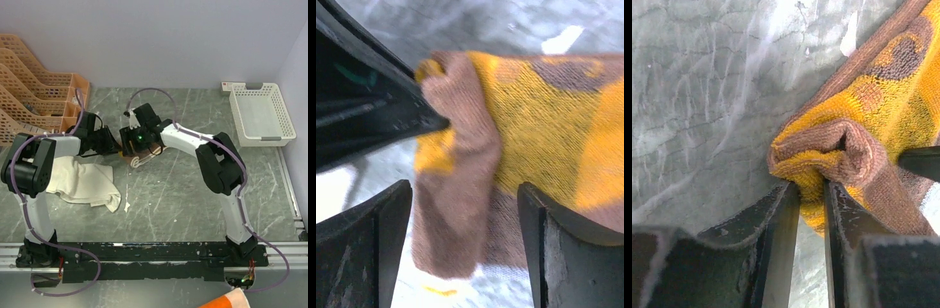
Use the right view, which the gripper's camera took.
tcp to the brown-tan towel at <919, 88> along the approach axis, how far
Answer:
0.050 m
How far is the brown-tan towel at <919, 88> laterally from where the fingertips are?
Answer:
right by 0.060 m
